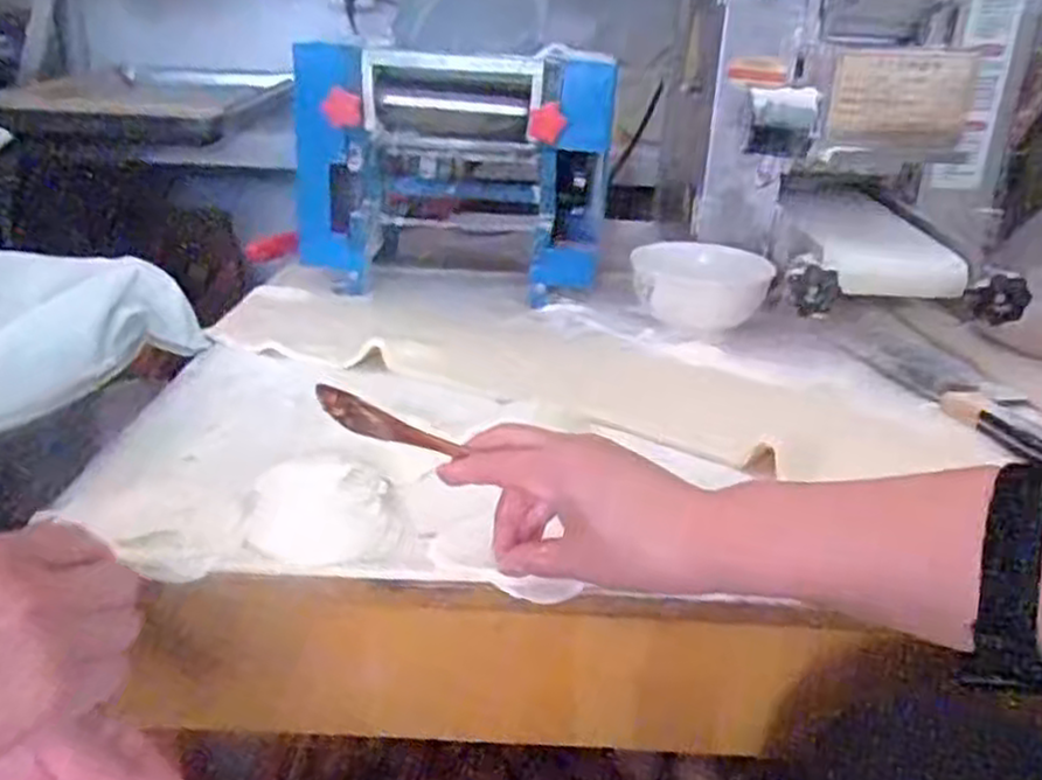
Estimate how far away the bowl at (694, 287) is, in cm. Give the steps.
Opposite edges: (629, 260), (776, 275)
True span ~ 15.1 cm
Apparent span = sqrt((776 - 629)**2 + (275 - 260)**2) = 148 px
Focal length ~ 870 px
Depth = focal length * true span / apparent span = 870 * 15.1 / 148 = 88.8 cm
